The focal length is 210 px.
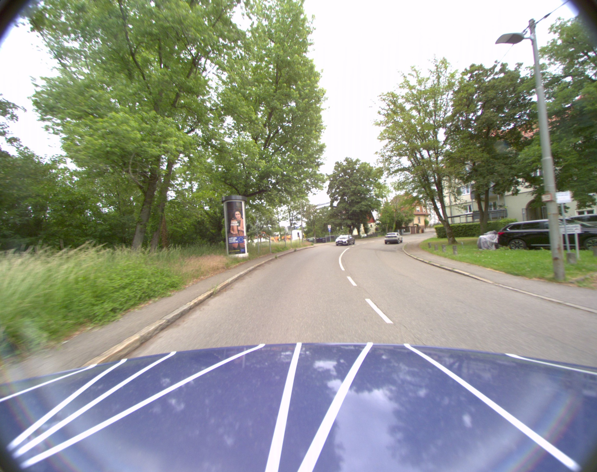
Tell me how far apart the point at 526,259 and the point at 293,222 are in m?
45.3

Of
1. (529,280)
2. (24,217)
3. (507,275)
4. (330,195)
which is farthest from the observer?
(330,195)

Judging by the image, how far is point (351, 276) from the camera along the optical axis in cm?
859

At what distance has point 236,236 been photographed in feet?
43.1

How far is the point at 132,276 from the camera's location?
5.65 metres

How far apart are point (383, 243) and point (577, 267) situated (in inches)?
846

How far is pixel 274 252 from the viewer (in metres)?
18.4

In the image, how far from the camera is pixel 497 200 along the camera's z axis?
2927 centimetres

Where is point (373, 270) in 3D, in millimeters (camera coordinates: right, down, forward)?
(3399, 1506, 9728)

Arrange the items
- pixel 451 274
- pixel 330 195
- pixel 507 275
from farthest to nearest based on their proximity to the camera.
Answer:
pixel 330 195 > pixel 451 274 > pixel 507 275

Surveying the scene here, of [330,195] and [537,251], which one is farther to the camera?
[330,195]

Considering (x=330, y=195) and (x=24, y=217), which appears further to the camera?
(x=330, y=195)

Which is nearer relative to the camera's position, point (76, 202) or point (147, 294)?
point (147, 294)

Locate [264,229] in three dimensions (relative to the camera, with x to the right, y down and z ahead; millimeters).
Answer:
(-5205, -1290, 30947)

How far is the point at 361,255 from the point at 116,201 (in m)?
22.3

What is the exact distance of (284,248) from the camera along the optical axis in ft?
69.1

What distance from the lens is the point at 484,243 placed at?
1361 cm

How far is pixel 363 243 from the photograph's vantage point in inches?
1192

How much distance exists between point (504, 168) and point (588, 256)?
8.84 m

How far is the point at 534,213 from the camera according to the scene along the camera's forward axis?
28219 millimetres

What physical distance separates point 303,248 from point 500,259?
15587mm

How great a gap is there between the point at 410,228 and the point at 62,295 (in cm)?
6006

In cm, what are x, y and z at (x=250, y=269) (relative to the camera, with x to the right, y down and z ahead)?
(-236, 147, 1000)
